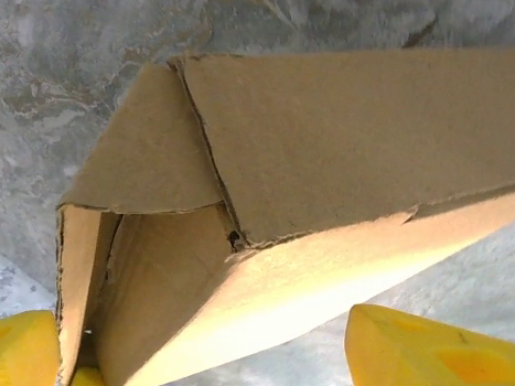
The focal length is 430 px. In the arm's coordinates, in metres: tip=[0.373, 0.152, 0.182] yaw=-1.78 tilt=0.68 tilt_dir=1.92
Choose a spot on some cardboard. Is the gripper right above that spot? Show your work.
Cardboard: at (256, 193)
Where the gripper would land: (233, 283)
Error right in the picture: about -0.001 m
Error up in the picture: about 0.023 m
Picture right, in the arm's axes = (cos(yaw), sin(yaw)) = (cos(-1.78), sin(-1.78)) = (-0.208, -0.978)
Picture up, in the arm's axes = (-sin(yaw), cos(yaw)) = (0.978, -0.208)
Move = error right * picture right + error up * picture up = -0.001 * (-0.208, -0.978) + 0.023 * (0.978, -0.208) = (0.023, -0.004) m
Goal = tip + move = (0.373, 0.152) + (0.023, -0.004) = (0.396, 0.148) m
Distance to move = sqrt(0.023^2 + (-0.004)^2) = 0.023 m
Lined up (within 0.02 m)? 0.023 >= 0.02, so no
